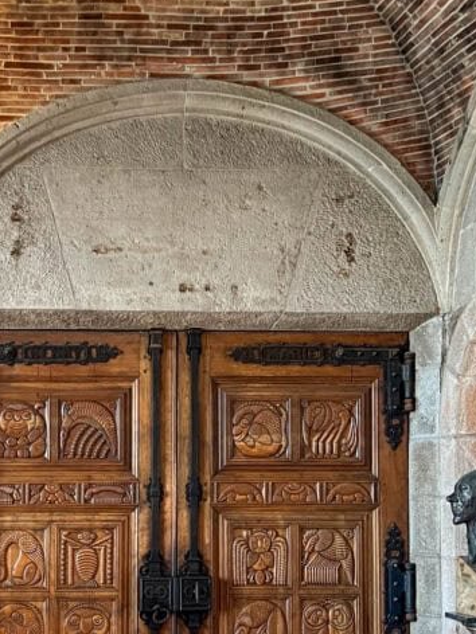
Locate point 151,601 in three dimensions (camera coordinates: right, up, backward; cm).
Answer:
(-33, -108, -509)

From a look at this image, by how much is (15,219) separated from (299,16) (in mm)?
1292

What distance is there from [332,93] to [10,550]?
6.98ft

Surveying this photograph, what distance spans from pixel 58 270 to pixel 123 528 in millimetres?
1027

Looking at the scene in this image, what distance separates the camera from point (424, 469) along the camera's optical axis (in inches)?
202

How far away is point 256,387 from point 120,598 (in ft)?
3.17

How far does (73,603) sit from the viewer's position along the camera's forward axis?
5112mm

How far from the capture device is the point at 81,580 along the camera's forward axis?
5.12m

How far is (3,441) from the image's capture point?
202 inches

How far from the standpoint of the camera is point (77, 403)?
5154 millimetres

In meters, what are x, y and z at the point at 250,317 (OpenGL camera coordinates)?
(0.05, 0.00, -5.06)

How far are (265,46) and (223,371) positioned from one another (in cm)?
124

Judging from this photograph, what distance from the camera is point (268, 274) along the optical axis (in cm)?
505

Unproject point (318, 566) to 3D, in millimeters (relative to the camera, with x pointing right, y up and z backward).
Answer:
(309, -965, -5183)

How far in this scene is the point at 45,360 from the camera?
514 centimetres

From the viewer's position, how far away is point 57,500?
16.8 feet

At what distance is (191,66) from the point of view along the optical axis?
5.06m

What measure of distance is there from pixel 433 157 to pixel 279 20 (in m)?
0.77
